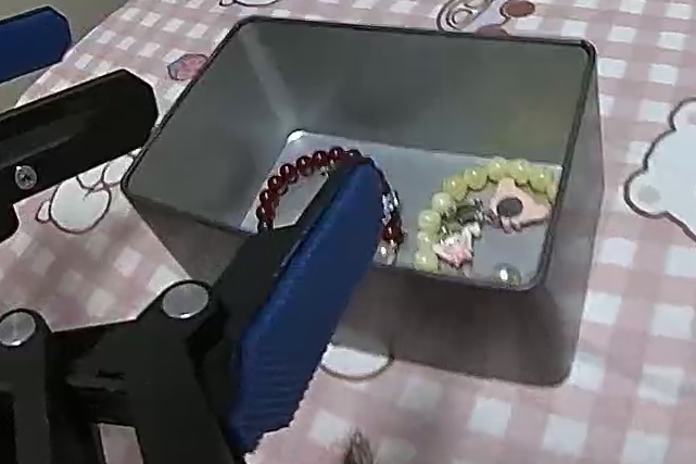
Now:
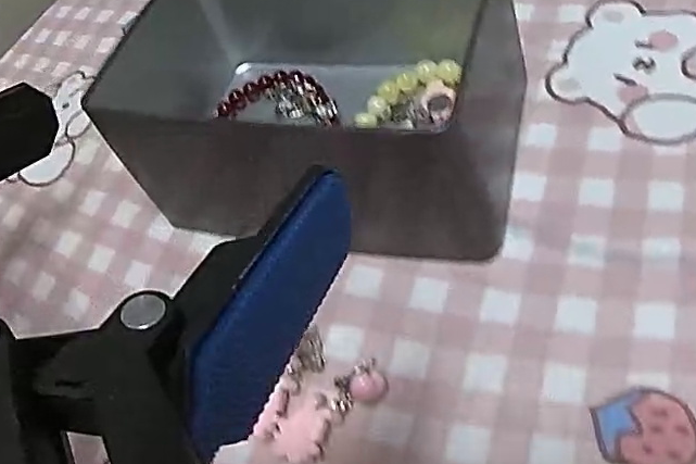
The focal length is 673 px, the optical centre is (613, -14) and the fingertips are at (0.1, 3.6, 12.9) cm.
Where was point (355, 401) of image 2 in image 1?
out of view
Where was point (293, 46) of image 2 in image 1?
[354, 118]
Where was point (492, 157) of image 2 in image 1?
[564, 272]
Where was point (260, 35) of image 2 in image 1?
[317, 102]
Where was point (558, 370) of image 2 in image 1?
out of view
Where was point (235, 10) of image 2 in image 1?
[291, 75]
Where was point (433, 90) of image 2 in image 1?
[504, 191]
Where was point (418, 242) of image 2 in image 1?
[482, 361]
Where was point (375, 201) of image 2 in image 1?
[438, 312]
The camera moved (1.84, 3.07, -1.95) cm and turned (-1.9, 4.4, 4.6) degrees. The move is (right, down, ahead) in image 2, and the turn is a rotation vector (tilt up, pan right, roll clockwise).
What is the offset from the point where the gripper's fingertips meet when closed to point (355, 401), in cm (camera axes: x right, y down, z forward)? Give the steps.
Match in image 1: out of view, so can't triangulate
Depth by eye ≈ 16.3 cm
Right of the camera ≈ -7.8 cm
Down from the camera ≈ 12.5 cm
Offset = (right, down, depth) - fingertips = (-7.8, 12.5, 16.3) - (0.1, 3.6, 12.9) = (-7.9, 8.9, 3.4) cm
If I closed now, would that point be between the fingertips? no
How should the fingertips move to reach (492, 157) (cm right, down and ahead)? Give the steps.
Match in image 1: (564, 272)
Lens distortion: too large to triangulate
Depth by eye ≈ 20.6 cm
Right of the camera ≈ -3.8 cm
Down from the camera ≈ 5.4 cm
Offset = (right, down, depth) - fingertips = (-3.8, 5.4, 20.6) - (0.1, 3.6, 12.9) = (-3.9, 1.8, 7.7) cm
If I closed now, would that point be between the fingertips? no
